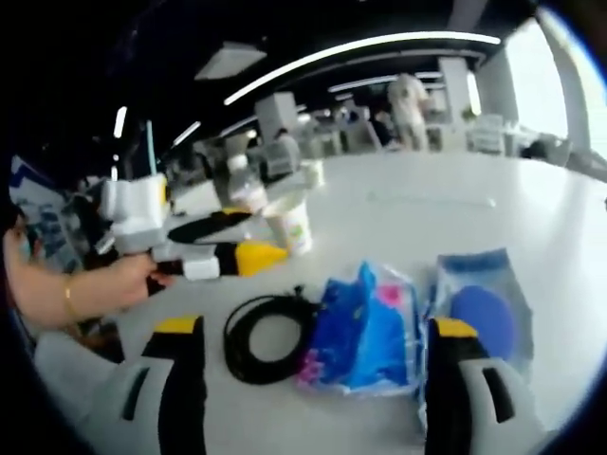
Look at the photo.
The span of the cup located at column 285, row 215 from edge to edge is 58 millimetres.
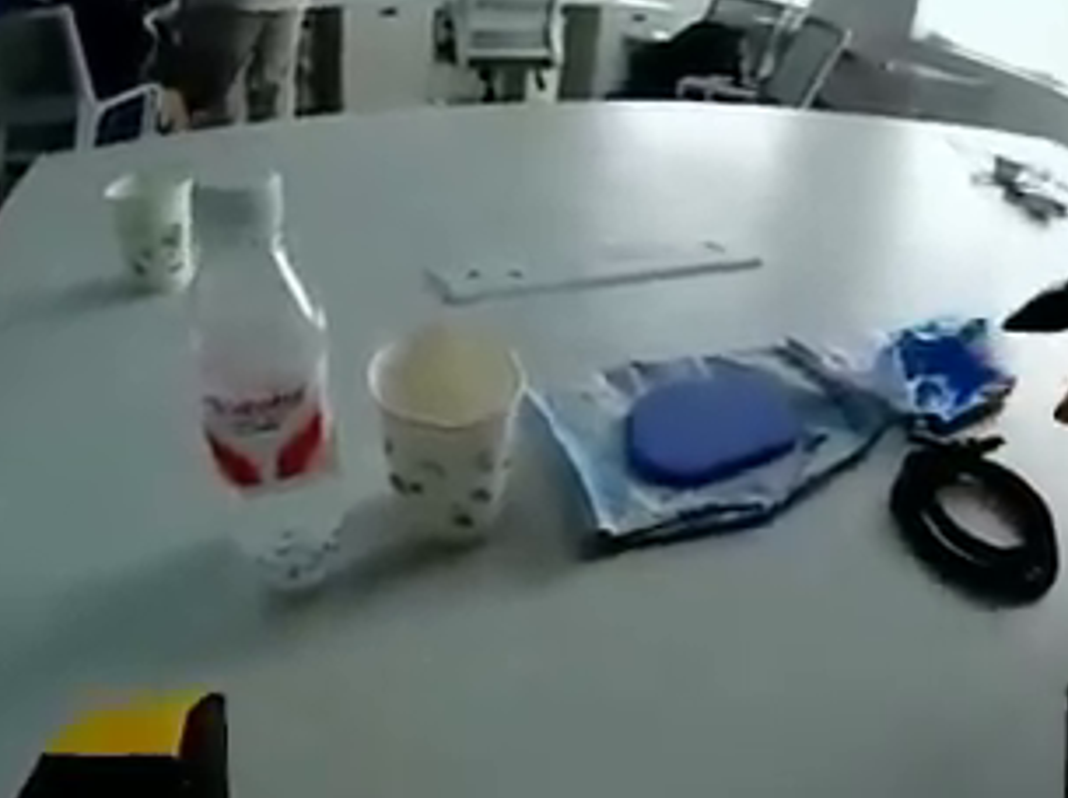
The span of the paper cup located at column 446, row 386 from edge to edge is 52 millimetres.
